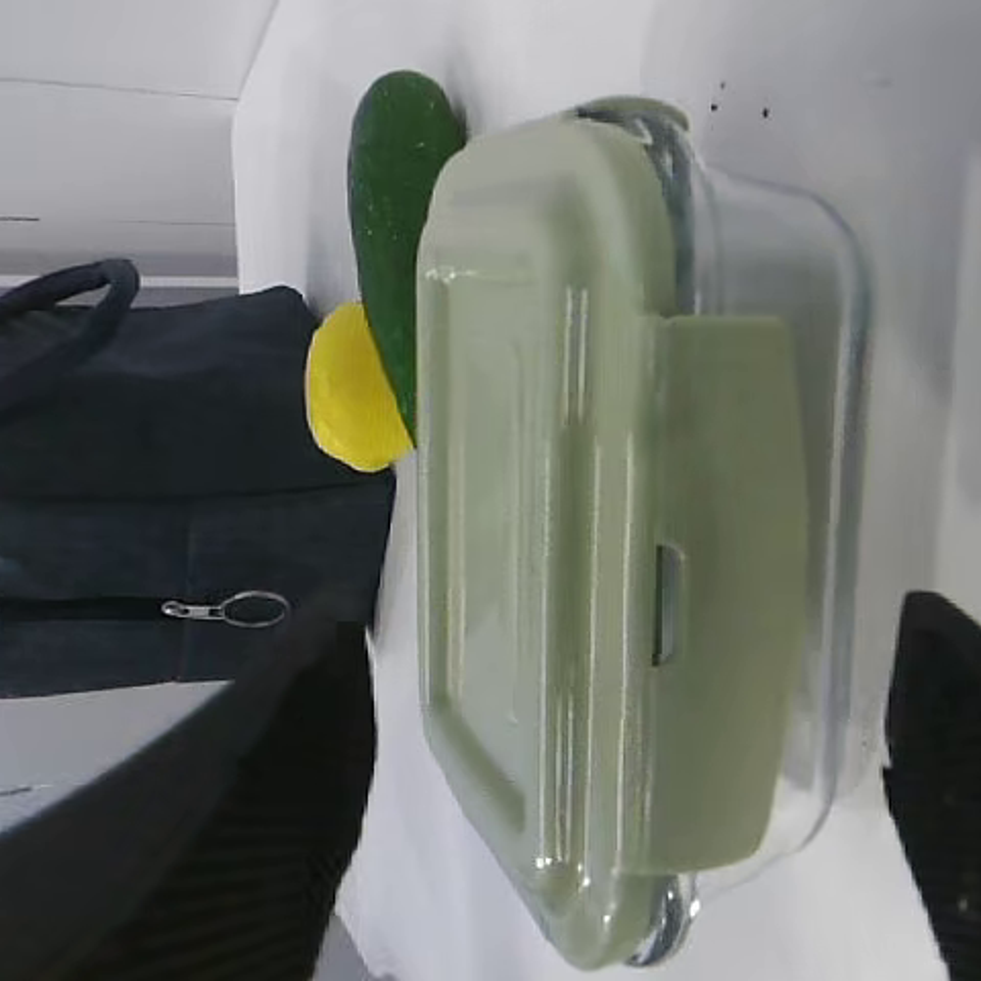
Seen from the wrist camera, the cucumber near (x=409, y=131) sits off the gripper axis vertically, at 3.1 cm up.
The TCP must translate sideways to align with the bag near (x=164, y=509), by 19.3 cm to the left.
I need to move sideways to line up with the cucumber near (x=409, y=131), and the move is 6.7 cm to the left.
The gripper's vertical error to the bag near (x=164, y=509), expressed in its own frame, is 12.9 cm down.
